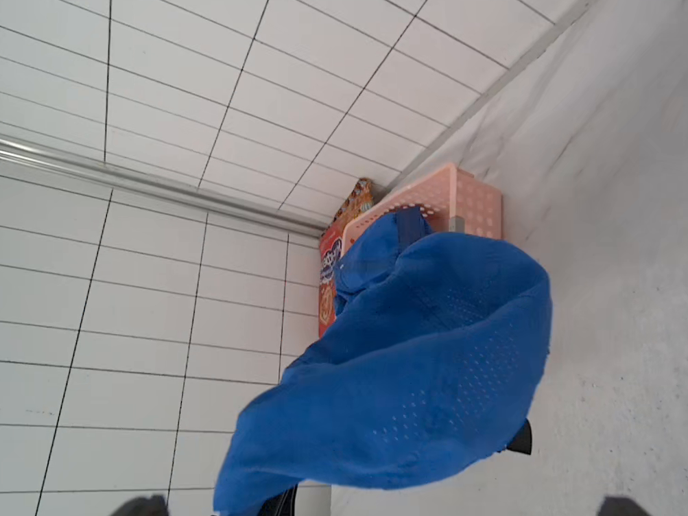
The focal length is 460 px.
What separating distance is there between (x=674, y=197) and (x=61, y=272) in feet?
2.799

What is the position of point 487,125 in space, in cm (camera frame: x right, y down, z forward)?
(19.0, -16.3, 59.3)

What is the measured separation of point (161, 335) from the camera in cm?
82.3

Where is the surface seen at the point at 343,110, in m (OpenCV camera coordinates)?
(0.001, -0.207, 0.698)

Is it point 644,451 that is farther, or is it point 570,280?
point 570,280

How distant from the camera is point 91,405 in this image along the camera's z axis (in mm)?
746

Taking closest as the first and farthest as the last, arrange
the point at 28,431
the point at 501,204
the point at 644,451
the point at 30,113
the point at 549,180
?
the point at 644,451 < the point at 549,180 < the point at 501,204 < the point at 28,431 < the point at 30,113

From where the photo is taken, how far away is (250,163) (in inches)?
32.78

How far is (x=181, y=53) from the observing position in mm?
623

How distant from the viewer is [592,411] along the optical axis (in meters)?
0.386

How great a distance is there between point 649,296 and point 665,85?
0.171m

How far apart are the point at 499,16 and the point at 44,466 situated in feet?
2.744

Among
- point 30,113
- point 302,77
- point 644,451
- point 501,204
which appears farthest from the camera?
point 30,113

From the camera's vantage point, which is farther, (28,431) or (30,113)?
(30,113)

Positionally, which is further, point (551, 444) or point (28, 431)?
point (28, 431)

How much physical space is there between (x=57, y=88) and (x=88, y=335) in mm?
353

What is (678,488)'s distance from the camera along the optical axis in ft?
1.033

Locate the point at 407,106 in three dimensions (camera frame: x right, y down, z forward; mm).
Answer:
(96, -211, 680)

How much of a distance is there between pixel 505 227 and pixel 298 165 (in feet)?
1.387

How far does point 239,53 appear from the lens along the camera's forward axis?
61.6 centimetres

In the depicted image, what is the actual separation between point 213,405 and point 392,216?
45.7 cm

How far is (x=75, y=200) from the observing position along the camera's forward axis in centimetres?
84.3

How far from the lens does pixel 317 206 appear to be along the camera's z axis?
957 millimetres
